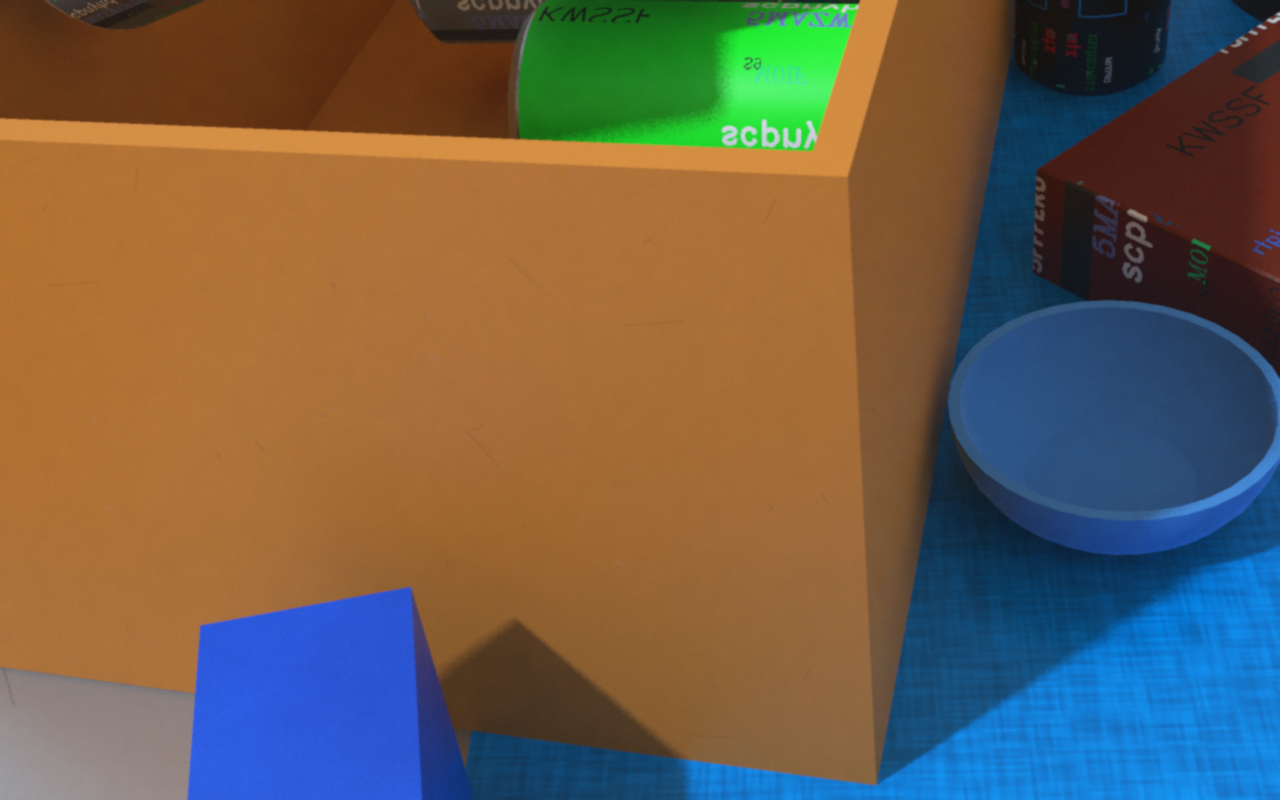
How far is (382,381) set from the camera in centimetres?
35.6

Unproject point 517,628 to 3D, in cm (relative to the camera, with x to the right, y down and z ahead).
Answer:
(-2.8, 5.2, 40.0)

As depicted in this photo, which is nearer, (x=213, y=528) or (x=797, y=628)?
(x=797, y=628)

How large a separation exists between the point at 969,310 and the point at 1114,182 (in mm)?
58

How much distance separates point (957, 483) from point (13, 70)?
0.930ft

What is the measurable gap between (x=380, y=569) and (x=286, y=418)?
0.153 feet

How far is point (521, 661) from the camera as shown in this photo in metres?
0.408

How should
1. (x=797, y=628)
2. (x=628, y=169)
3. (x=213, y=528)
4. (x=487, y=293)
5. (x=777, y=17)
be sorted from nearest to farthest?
(x=628, y=169) → (x=487, y=293) → (x=797, y=628) → (x=213, y=528) → (x=777, y=17)

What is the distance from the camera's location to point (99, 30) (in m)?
0.519

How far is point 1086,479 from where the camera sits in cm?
46.6

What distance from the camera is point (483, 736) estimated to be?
430 mm

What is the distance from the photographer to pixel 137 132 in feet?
1.095

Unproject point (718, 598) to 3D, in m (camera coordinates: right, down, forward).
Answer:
(0.017, 0.043, 0.375)

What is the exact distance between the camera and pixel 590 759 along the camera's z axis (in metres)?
0.421

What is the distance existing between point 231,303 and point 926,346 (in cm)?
17.6

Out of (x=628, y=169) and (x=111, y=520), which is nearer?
(x=628, y=169)

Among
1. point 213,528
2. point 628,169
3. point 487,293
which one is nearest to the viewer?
point 628,169

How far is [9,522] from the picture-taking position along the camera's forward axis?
0.422 meters

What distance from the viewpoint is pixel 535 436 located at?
35.6 centimetres

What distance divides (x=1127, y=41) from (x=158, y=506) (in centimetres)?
36.8

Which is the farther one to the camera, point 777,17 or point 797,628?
point 777,17

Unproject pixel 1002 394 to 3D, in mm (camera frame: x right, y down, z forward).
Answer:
(99, -2, 477)

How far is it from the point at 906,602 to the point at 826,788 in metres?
0.056
